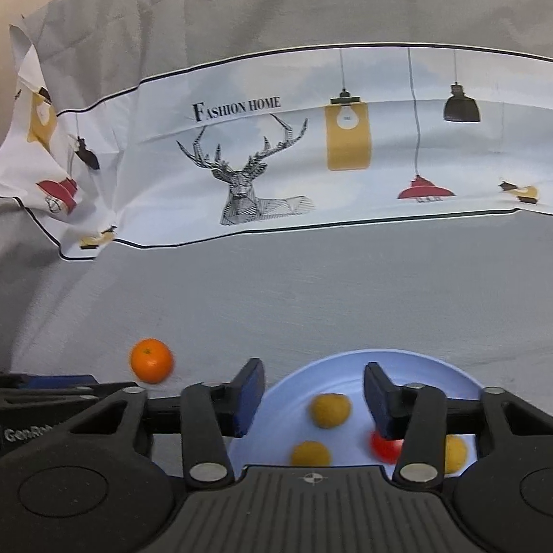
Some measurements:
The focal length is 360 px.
**Question:** Looking at the picture, what's the actual width of the yellow-green fruit located at <329, 410>?
A. 3.3 inches
B. 2.0 inches
C. 1.2 inches
**Answer:** C.

**Question:** Work out how far the plate is from the camera's viewpoint.
A. 19.5 inches
B. 9.8 inches
C. 4.9 inches
D. 2.5 inches
**Answer:** B.

**Question:** Find the distance between the orange located at <151, 362> and the camera.
A. 10.9 inches
B. 6.1 inches
**Answer:** A.

